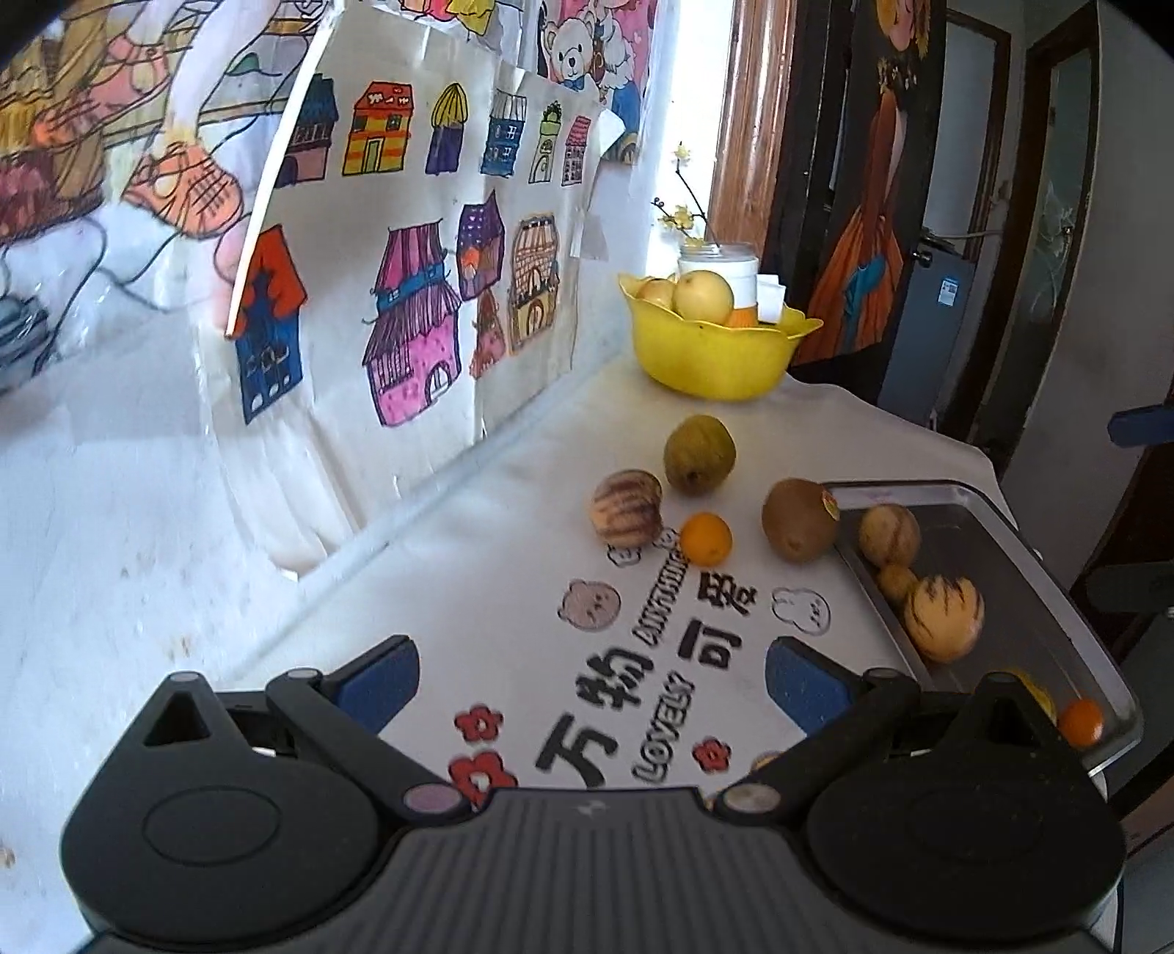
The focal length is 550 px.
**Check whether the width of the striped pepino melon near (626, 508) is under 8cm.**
Yes.

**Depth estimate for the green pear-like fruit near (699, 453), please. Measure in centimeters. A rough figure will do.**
Somewhere near 38cm.

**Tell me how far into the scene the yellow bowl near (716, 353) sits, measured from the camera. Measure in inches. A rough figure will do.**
The camera is 19in from the yellow bowl near (716, 353).

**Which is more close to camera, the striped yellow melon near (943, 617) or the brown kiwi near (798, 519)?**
That's the striped yellow melon.

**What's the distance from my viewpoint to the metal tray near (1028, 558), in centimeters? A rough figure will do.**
That's 35cm.

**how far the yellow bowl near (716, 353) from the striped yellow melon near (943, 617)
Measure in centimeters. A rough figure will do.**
Around 32cm, point to point.

